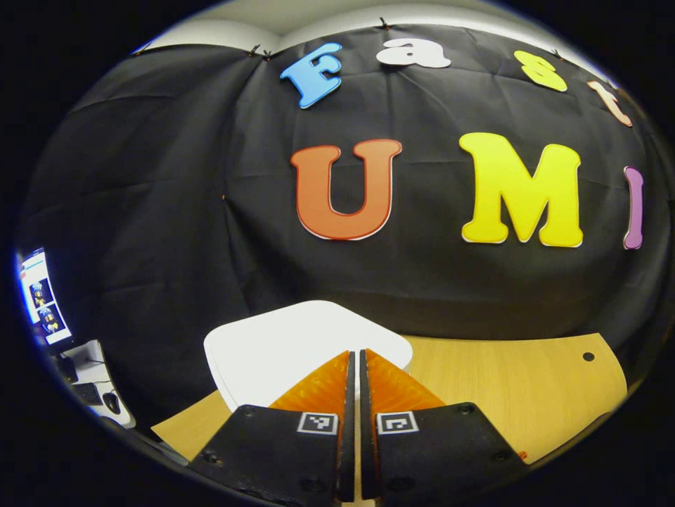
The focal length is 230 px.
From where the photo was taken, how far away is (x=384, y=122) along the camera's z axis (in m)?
0.47

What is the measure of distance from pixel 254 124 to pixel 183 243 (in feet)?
1.66

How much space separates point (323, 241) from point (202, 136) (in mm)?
628

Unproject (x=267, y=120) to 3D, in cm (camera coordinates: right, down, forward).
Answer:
(-24.9, -50.4, 60.5)

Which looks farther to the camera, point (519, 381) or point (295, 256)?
point (295, 256)

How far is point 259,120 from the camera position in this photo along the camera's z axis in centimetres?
61.7

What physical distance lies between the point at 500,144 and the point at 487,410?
65.9cm

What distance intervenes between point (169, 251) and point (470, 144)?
2.922 ft

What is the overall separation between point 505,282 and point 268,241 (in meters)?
0.65

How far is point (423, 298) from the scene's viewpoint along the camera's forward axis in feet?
1.64

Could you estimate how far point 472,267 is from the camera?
43.4cm

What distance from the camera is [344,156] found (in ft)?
1.71

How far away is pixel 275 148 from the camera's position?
0.60m

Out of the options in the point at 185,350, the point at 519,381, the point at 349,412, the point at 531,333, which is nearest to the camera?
the point at 349,412

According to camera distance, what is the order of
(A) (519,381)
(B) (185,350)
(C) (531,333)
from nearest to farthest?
(A) (519,381) < (C) (531,333) < (B) (185,350)

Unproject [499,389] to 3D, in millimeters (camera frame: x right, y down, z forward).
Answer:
(345, 342, 309)

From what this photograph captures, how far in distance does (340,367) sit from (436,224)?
42.3 cm

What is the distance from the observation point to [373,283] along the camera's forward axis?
53.9 cm

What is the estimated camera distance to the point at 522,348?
40.5cm

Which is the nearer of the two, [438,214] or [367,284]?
[438,214]

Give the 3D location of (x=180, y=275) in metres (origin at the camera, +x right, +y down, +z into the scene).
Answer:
(-0.513, 0.076, 0.596)

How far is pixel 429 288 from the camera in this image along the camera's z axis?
48.5cm
